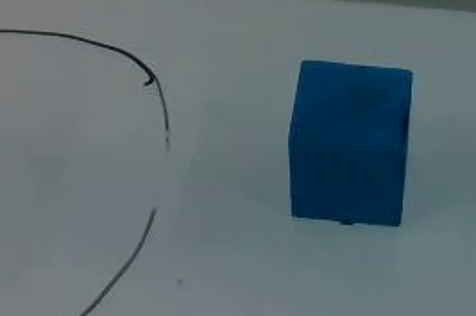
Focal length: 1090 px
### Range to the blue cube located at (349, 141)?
approximately 0.442 meters

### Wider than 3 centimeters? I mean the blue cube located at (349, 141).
yes

